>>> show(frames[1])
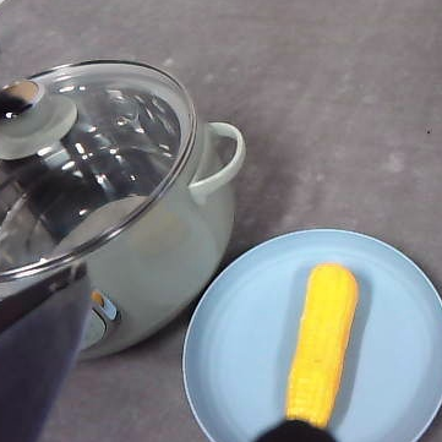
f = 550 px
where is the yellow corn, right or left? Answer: right
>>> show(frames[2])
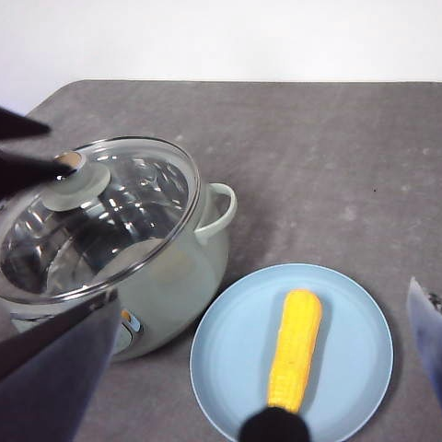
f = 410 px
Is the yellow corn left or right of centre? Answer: right
